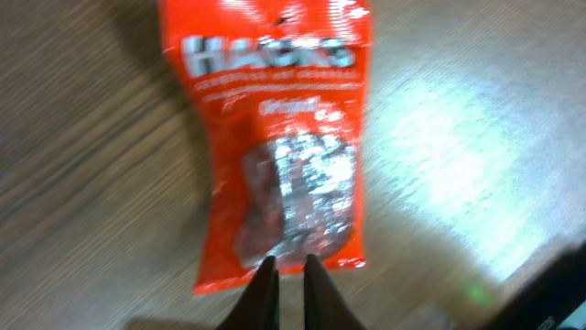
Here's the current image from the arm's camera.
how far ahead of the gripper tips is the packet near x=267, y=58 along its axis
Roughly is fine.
About 9cm.
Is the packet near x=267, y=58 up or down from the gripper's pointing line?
Up.
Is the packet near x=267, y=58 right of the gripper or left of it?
Left.
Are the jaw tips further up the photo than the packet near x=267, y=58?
No.
